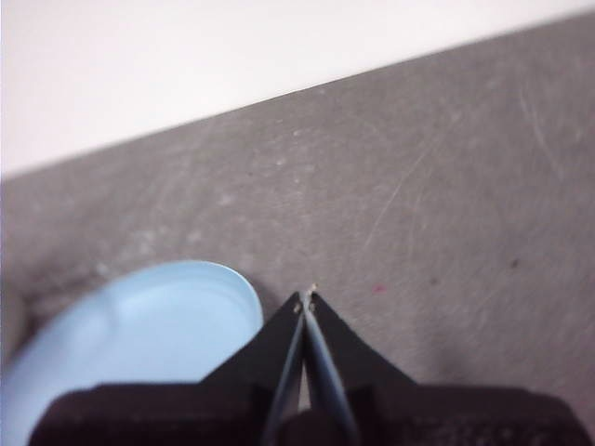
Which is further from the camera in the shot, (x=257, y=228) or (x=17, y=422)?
(x=257, y=228)

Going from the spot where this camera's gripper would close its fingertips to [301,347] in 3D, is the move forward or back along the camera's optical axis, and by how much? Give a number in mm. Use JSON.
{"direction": "back", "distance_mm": 21}

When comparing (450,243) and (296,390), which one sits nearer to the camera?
(296,390)

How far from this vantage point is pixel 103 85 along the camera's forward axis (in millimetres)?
750

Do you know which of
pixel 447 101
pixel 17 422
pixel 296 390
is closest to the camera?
pixel 296 390

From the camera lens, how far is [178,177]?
576 millimetres

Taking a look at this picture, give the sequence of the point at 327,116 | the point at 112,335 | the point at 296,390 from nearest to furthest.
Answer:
1. the point at 296,390
2. the point at 112,335
3. the point at 327,116

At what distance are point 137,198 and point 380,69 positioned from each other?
1.428ft

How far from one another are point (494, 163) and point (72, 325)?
1.251 ft

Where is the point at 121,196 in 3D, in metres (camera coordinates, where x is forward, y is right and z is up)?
(0.580, -0.253, 0.035)

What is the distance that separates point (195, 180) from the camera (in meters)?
0.546

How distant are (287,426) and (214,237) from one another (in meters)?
0.361

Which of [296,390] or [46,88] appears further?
[46,88]

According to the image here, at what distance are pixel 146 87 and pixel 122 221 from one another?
343 mm

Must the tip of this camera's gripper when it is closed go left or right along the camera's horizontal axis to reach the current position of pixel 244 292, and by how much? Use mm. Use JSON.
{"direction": "left", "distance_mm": 43}

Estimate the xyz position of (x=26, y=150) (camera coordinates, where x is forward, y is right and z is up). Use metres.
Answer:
(0.821, -0.543, 0.138)

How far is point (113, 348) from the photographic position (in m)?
0.325

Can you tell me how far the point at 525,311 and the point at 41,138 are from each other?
34.37 inches

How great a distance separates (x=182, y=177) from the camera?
1.865 feet

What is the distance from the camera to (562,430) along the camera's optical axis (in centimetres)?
5.3

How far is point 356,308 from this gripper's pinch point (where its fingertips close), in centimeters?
16.2

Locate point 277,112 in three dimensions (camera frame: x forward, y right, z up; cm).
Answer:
(67.2, -4.4, 17.5)

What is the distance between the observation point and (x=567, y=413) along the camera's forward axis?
54 millimetres

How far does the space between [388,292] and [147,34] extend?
24.96 inches

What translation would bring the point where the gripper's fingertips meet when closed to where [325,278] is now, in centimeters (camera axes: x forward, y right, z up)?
(18.7, 1.6, -1.8)

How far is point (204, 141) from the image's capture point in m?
0.662

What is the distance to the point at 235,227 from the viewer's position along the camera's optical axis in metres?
0.422
